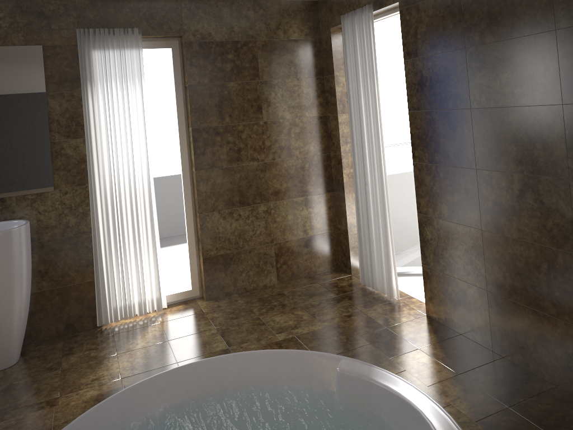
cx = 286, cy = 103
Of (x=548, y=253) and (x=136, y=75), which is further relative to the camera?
(x=136, y=75)

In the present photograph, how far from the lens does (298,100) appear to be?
438cm

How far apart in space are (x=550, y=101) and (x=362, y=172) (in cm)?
177

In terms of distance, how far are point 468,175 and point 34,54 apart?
3.11m

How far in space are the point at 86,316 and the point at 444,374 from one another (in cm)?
255

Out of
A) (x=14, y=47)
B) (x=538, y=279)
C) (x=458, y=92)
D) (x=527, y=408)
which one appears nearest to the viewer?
(x=527, y=408)

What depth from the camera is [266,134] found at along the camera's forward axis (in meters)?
4.25

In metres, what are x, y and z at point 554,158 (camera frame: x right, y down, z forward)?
(1.31, 0.27, 2.37)

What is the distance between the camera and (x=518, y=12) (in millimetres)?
2495

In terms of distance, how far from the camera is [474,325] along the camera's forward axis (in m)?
2.95

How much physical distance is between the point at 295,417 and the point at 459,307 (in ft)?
4.37

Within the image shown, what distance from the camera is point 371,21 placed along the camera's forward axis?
366cm

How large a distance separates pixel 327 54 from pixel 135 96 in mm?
1717

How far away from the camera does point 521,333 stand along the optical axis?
2.63 m

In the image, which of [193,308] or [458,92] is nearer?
[458,92]

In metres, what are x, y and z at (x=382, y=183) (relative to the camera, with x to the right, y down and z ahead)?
(0.73, 0.61, 3.66)

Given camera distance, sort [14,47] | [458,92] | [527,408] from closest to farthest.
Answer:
[527,408] < [458,92] < [14,47]

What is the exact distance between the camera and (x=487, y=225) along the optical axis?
2.80 metres

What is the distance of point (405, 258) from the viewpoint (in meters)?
4.28

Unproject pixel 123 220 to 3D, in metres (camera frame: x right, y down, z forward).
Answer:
(-1.26, 0.90, 3.74)

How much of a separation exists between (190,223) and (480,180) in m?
2.36

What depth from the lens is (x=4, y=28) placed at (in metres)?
3.48
